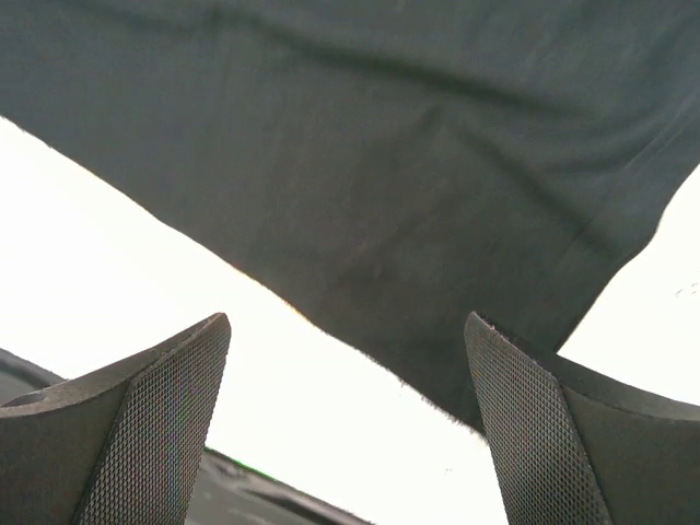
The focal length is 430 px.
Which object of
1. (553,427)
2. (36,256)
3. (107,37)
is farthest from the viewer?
(36,256)

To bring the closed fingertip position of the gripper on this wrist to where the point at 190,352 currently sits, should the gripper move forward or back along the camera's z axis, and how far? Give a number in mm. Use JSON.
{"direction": "back", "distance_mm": 35}

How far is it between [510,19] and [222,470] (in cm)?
30.0

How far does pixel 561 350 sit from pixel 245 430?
188mm

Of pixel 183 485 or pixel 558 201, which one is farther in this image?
pixel 558 201

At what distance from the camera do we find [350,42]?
0.19 meters

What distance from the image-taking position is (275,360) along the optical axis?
9.77 inches

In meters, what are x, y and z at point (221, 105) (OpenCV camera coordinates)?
(-0.066, -0.083, 0.220)

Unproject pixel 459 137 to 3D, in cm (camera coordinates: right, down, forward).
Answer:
(4.8, -5.8, 19.0)

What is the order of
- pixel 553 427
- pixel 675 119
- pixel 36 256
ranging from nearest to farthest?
pixel 553 427, pixel 675 119, pixel 36 256

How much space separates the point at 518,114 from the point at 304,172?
10.2 centimetres

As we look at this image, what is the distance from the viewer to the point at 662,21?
0.16 m

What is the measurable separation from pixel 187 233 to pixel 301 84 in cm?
10.6

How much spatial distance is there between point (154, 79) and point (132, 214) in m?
0.08

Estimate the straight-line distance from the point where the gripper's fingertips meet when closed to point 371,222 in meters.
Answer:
0.07

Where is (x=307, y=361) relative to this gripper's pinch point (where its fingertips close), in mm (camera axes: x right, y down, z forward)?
(-22, 34, 92)

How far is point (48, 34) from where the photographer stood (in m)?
0.24

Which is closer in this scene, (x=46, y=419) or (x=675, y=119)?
(x=46, y=419)

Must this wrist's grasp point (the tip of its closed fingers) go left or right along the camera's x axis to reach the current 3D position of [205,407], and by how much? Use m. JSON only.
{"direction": "left", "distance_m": 0.041}

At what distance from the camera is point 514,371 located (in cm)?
10.5

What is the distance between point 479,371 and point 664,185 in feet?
0.37

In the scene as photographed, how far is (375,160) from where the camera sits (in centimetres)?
20.3

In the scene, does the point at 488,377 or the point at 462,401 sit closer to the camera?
the point at 488,377

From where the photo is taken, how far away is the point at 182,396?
108 mm

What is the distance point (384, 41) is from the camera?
0.19m

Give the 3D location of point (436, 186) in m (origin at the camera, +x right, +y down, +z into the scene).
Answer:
(0.040, -0.037, 0.198)

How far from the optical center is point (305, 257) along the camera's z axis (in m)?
0.23
